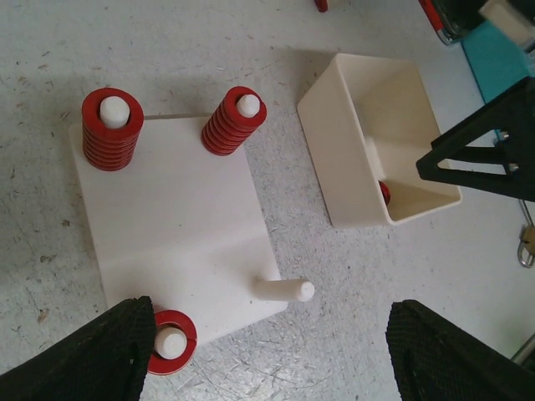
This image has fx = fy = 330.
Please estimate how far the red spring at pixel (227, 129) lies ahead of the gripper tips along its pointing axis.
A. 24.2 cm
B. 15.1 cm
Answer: B.
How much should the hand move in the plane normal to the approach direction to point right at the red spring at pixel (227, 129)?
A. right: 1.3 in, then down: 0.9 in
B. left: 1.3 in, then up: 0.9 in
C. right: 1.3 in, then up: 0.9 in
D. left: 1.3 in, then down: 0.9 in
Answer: B.
